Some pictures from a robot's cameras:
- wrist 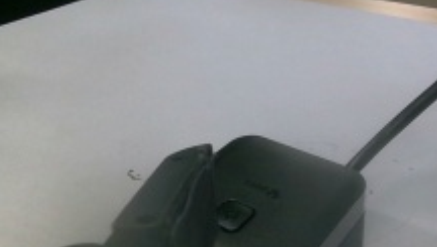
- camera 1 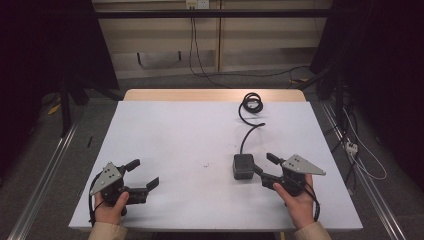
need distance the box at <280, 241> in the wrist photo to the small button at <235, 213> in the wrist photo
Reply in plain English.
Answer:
Around 1.9 cm, point to point.
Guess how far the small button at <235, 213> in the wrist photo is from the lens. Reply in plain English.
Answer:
That's 14.1 cm.
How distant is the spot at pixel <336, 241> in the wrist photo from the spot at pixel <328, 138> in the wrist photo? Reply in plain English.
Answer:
My estimate is 13.7 cm.
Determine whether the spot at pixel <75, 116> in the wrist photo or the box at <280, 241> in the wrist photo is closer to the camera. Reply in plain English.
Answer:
Should be the box at <280, 241> in the wrist photo.
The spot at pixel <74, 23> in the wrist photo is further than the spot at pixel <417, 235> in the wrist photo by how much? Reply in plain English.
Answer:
I'd say 33.3 cm.
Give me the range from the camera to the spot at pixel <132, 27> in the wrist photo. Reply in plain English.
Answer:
It's 49.0 cm away.
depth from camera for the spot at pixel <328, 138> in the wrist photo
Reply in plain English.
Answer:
Looks like 26.6 cm.
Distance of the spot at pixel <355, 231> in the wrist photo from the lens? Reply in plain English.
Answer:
Its depth is about 14.7 cm.
